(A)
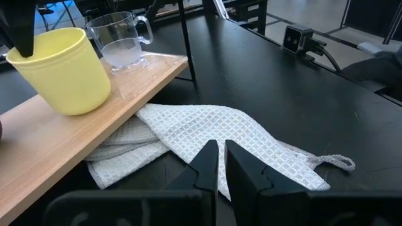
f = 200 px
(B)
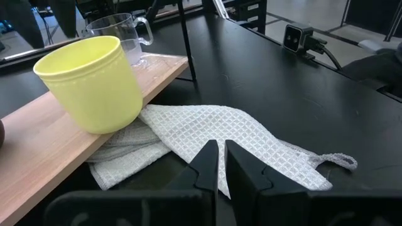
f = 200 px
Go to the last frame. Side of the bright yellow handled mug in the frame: left.
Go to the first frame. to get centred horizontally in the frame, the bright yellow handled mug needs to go right.
